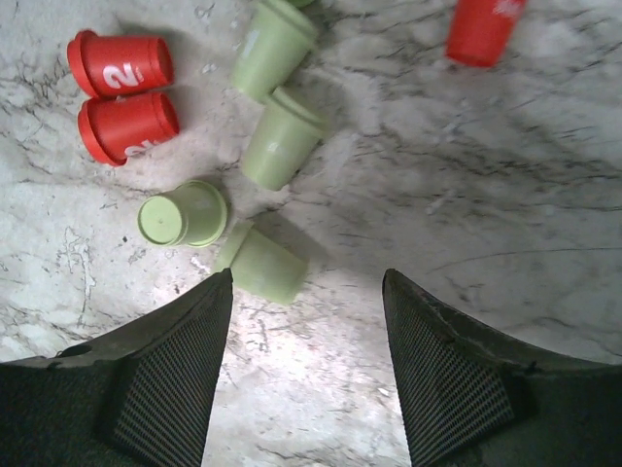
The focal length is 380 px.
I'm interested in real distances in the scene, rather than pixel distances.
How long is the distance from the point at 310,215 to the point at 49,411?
16.4cm

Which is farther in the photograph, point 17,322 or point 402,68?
point 17,322

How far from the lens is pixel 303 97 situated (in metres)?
0.20

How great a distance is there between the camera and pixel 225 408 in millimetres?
224

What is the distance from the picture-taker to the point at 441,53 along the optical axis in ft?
0.62

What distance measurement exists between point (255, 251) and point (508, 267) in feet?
0.41

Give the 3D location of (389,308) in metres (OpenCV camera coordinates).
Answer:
(0.027, 0.026, 0.138)

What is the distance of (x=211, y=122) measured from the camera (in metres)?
0.21

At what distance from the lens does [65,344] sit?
24.0 centimetres

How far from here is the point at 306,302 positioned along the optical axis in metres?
0.21

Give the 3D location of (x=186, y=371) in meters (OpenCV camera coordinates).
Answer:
(-0.031, 0.033, 0.094)

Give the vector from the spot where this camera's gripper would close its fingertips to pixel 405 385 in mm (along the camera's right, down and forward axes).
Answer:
(34, 27, -34)

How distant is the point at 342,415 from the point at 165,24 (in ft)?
0.79

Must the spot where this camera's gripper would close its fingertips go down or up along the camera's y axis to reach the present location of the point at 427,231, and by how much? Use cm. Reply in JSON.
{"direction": "up", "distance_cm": 2.0}

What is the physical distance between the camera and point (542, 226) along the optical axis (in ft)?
0.61

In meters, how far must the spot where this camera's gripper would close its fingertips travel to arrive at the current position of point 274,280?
0.04

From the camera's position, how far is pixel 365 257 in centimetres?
20.3

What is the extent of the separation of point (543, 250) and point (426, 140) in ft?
0.26

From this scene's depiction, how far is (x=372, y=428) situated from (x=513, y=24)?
210 millimetres

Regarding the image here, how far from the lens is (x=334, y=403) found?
0.695 feet

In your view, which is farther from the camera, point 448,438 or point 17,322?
point 17,322

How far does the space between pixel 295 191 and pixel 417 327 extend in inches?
4.75

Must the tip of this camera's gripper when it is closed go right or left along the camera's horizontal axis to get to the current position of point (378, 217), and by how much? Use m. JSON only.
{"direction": "right", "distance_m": 0.040}

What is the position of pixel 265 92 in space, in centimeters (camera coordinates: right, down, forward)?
(-2.3, -7.0, 18.6)

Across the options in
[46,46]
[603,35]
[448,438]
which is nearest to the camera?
[448,438]

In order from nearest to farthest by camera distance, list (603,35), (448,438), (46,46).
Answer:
(448,438) → (603,35) → (46,46)

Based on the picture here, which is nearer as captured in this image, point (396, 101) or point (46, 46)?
point (396, 101)
